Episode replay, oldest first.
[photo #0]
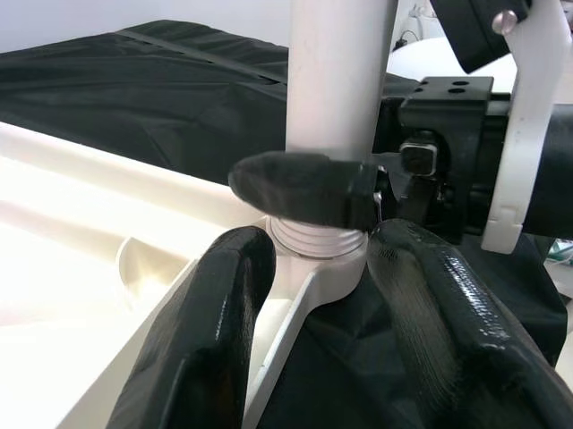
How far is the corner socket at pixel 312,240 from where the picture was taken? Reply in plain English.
The scene depth at the corner socket at pixel 312,240 is 0.163 m.

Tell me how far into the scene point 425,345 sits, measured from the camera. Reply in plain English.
From the lens, point 425,345 is about 0.066 m away.

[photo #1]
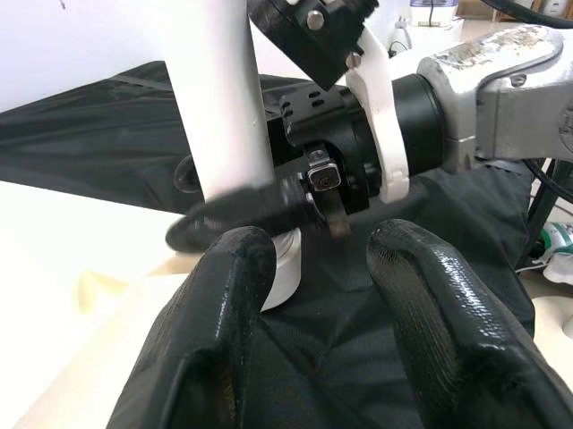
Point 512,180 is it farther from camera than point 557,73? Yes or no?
yes

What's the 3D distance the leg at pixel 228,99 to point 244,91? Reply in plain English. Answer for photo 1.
The actual distance between the leg at pixel 228,99 and point 244,91 is close to 0.007 m.

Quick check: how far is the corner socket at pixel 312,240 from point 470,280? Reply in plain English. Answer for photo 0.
As the crow flies, the corner socket at pixel 312,240 to point 470,280 is 0.099 m.

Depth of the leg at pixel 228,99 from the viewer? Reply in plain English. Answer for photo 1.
The distance between the camera and the leg at pixel 228,99 comes out to 0.147 m.

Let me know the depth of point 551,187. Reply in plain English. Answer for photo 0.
By my estimate, point 551,187 is 0.112 m from the camera.

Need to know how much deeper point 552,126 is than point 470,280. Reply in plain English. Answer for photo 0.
Along the depth axis, point 552,126 lies beyond point 470,280 by 0.046 m.

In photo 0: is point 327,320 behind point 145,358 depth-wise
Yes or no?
yes

